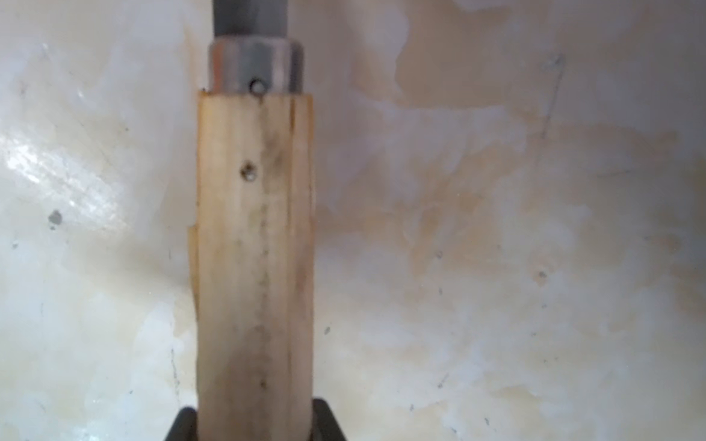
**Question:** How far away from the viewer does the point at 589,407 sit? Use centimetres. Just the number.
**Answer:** 18.6

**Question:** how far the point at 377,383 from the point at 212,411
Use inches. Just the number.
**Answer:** 3.6

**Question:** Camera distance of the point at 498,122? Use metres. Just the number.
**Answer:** 0.128

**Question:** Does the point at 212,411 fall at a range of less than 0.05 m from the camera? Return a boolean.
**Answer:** false

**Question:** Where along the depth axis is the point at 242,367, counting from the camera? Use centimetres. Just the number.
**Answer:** 6.7

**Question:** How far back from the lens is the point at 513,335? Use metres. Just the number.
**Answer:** 0.161

